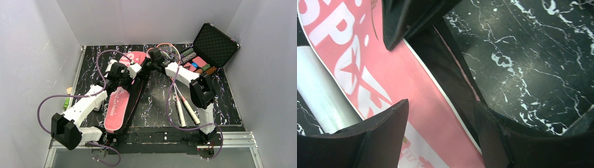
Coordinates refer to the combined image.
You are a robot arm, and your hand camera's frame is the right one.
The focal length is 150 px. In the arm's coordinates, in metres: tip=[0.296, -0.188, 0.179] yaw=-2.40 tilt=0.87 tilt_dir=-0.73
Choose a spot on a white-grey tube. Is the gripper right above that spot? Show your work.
White-grey tube: at (318, 94)
Where the gripper would land: (440, 103)
Offset right in the picture ~ -0.241 m
Offset up in the picture ~ -0.004 m
Picture right, in the arm's axes = (cos(yaw), sin(yaw)) = (cos(-2.40), sin(-2.40)) = (-0.737, -0.675)
Picture up, in the arm's axes = (-sin(yaw), cos(yaw)) = (0.675, -0.737)
Move = offset right * picture right + offset up * picture up = -0.241 * (-0.737, -0.675) + (-0.004) * (0.675, -0.737) = (0.175, 0.166) m
New position = tip + move = (0.296, -0.188) + (0.175, 0.166) = (0.471, -0.022) m
Distance to move = sqrt(0.175**2 + 0.166**2) = 0.241 m
Lined up (within 0.02 m)? 0.241 >= 0.02, so no
